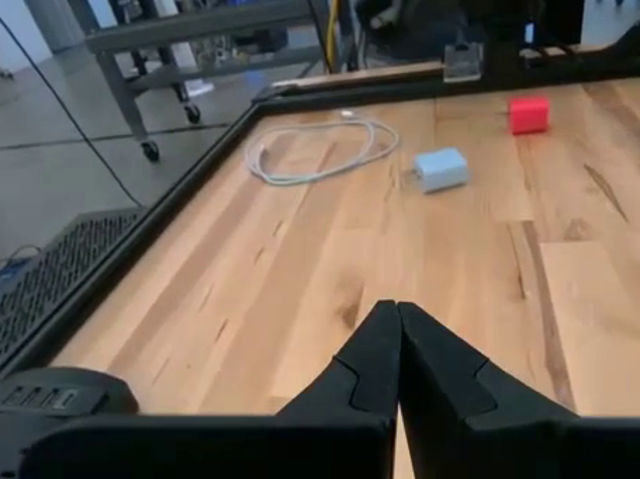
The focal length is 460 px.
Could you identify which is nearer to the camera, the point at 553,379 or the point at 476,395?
the point at 476,395

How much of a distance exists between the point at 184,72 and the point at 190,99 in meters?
0.83

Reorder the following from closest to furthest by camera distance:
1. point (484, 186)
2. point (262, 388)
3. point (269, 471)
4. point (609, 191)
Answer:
point (269, 471) → point (262, 388) → point (609, 191) → point (484, 186)

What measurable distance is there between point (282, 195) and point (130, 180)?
2.45 metres

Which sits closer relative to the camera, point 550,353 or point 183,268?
point 550,353

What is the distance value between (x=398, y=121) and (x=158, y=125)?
3.19 meters

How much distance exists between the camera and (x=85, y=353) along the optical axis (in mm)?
365

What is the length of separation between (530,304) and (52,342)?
361 mm

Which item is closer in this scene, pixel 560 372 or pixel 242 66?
pixel 560 372

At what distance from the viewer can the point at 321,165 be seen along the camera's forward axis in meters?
0.55

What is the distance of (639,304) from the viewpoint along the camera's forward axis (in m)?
0.28

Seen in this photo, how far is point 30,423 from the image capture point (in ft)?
0.90

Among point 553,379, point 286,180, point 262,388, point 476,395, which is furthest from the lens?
point 286,180

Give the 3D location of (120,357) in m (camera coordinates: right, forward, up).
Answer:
(-0.148, 0.351, -0.088)

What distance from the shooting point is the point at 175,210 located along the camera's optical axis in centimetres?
52.7

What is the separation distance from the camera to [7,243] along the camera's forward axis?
2.33 meters

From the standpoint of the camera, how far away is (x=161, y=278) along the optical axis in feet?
1.41

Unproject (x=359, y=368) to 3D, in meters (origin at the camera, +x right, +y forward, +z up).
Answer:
(0.006, 0.070, -0.020)

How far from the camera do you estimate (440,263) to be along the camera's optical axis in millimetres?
355

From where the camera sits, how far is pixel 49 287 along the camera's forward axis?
0.76 m

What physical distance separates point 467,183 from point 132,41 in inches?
95.40

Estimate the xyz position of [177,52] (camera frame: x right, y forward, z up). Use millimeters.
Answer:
(-928, 3104, 1234)

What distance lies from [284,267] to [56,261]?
1.947 feet
